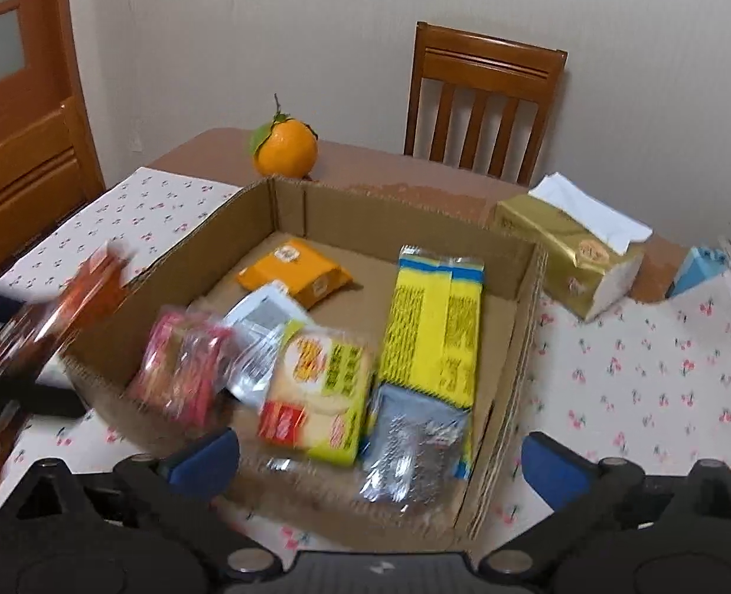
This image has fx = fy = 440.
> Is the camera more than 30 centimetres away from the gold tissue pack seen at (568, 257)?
yes
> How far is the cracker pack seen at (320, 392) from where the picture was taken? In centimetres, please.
24.8 centimetres
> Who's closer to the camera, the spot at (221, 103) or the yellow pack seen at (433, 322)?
the yellow pack seen at (433, 322)
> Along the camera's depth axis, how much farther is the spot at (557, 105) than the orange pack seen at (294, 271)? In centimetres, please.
68.3 centimetres
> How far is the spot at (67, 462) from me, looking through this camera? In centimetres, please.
24.6 centimetres
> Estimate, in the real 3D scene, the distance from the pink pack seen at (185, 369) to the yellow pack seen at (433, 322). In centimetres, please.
17.1 centimetres
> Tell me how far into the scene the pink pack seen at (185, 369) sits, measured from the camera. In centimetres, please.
25.2 centimetres
